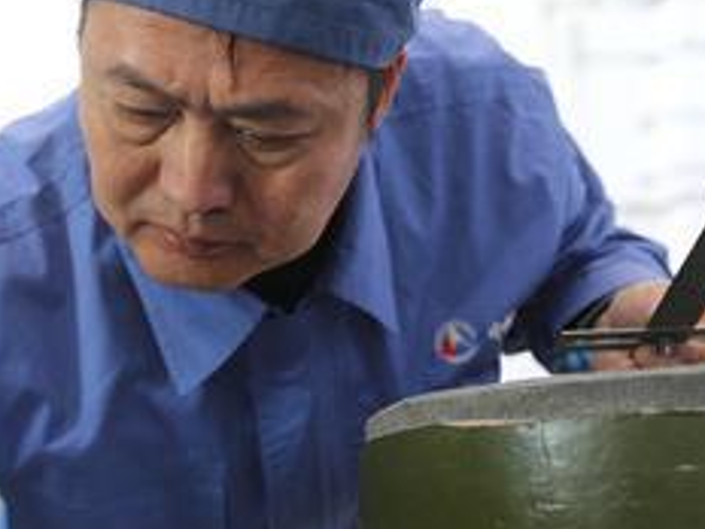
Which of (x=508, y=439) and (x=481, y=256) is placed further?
(x=481, y=256)

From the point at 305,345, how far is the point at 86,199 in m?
0.21

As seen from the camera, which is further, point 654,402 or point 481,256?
point 481,256

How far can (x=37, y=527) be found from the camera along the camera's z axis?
3.76 feet

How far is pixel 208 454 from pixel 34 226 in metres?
0.23

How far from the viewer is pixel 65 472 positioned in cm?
109

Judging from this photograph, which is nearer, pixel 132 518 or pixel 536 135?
pixel 132 518

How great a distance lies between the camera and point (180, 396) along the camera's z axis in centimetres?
109

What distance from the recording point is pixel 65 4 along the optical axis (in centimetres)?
422

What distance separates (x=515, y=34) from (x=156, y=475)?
128 inches

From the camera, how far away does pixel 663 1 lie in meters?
4.17

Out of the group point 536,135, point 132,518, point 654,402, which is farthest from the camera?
point 536,135

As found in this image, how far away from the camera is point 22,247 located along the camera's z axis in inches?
43.2

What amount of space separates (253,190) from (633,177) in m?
3.27

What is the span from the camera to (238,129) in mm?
937

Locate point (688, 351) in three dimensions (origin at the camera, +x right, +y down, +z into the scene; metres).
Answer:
(0.23, 0.06, 1.05)

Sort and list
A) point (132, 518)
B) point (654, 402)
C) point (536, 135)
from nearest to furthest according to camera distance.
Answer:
1. point (654, 402)
2. point (132, 518)
3. point (536, 135)

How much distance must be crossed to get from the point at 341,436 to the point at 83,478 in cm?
21

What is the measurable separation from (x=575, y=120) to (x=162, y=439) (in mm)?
3190

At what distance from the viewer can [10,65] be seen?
14.2 feet

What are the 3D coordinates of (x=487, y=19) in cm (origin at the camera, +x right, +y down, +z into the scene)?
(38, -71, 419)

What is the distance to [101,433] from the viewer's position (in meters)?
1.08

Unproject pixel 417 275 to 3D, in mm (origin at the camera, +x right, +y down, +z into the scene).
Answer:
(54, 9, 1236)
